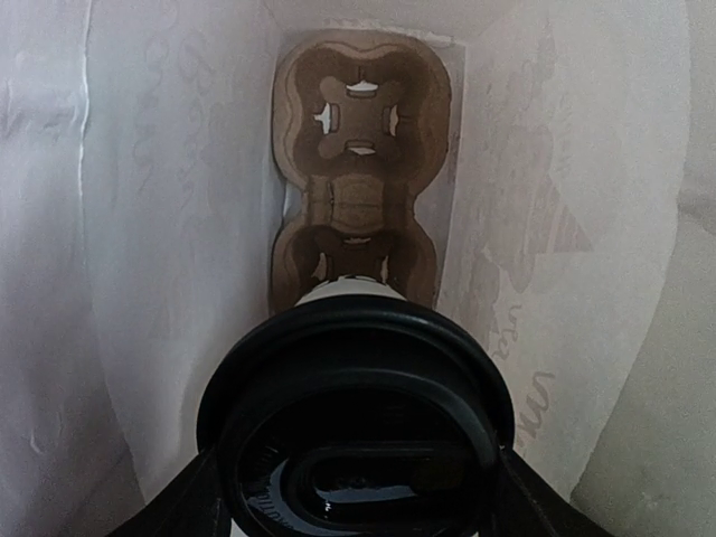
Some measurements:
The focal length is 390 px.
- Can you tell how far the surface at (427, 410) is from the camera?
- Depth: 7.3 centimeters.
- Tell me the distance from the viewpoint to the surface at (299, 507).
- Close to 7.4 centimeters.
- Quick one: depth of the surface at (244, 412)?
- Close to 7.3 centimeters.
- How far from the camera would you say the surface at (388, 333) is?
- I'd estimate 8.1 centimeters.
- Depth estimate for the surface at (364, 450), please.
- Roughly 7.3 centimeters.
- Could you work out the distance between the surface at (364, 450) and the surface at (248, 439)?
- That's roughly 2.4 centimeters.
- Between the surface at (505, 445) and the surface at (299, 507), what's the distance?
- Best guess: 5.0 centimeters.
